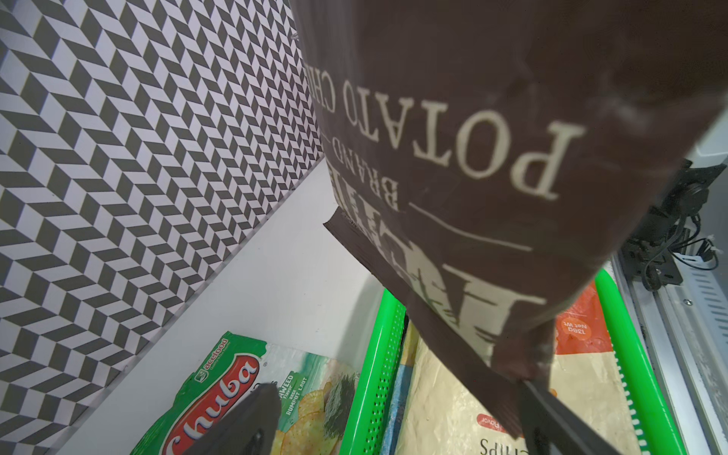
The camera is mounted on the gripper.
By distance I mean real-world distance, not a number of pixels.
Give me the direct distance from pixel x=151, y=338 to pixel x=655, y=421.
roughly 66.1cm
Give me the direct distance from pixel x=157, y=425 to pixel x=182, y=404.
roughly 3.2cm
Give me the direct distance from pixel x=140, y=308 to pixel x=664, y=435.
roughly 66.0cm
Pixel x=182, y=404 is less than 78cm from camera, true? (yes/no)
yes
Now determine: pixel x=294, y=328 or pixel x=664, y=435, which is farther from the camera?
pixel x=294, y=328
